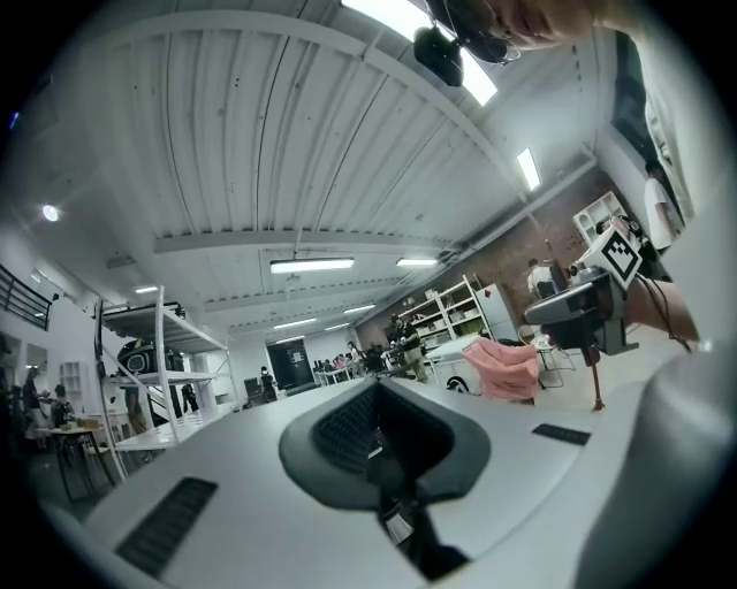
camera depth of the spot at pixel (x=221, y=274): 2.27 m
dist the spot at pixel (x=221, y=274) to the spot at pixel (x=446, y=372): 4.08 m
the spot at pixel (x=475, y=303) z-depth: 4.13 m
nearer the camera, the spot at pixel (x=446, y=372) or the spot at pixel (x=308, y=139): the spot at pixel (x=308, y=139)
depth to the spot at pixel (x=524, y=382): 1.23 m
